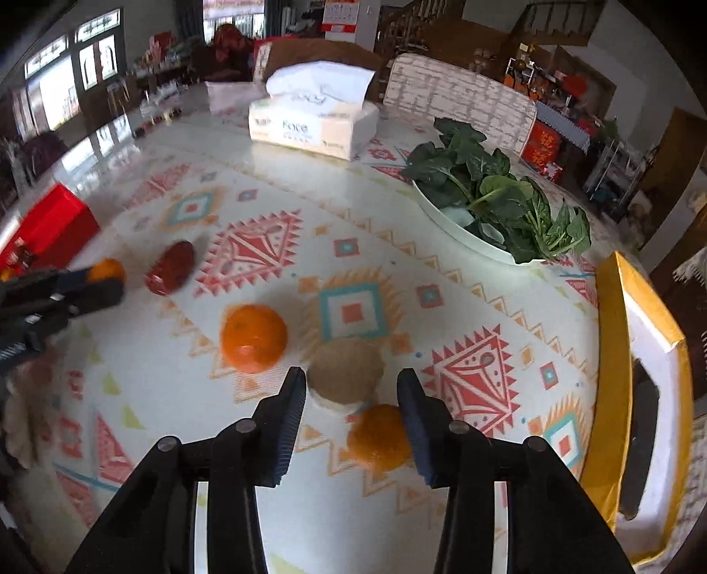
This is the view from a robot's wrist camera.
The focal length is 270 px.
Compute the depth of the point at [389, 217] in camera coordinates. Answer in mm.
221mm
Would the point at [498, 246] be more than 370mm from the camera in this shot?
no
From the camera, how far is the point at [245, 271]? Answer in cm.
18cm
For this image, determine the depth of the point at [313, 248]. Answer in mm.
193mm
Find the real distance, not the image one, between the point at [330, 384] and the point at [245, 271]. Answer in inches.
4in
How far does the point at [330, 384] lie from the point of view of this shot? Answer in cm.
11cm
